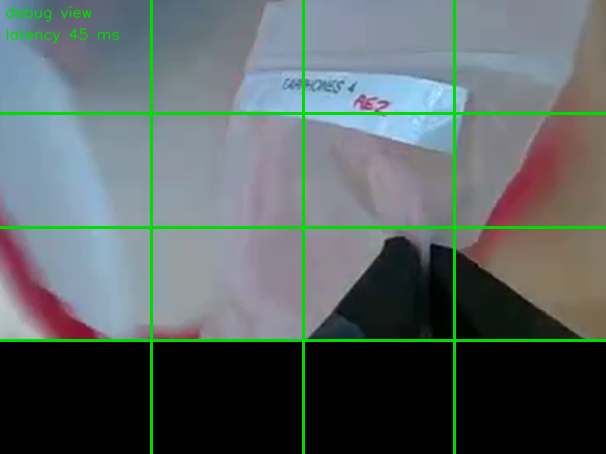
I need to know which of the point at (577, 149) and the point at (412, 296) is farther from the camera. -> the point at (577, 149)
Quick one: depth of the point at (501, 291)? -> approx. 7.8 cm
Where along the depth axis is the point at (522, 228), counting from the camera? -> approx. 19.7 cm
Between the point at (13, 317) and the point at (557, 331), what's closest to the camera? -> the point at (557, 331)
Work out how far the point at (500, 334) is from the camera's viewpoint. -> approx. 6.6 cm
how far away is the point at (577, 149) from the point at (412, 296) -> approx. 14.0 cm
